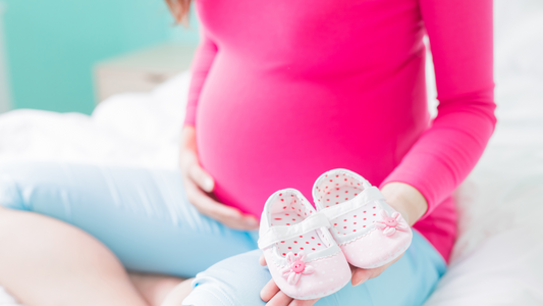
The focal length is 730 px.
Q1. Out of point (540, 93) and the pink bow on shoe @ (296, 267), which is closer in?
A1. the pink bow on shoe @ (296, 267)

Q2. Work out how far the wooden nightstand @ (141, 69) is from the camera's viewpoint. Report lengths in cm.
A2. 180.6cm

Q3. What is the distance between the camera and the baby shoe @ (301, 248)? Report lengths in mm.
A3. 690mm

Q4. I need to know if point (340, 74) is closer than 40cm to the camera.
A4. no

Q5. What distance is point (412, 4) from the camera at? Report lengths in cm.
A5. 77.5cm

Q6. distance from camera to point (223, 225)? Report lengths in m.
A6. 0.866m

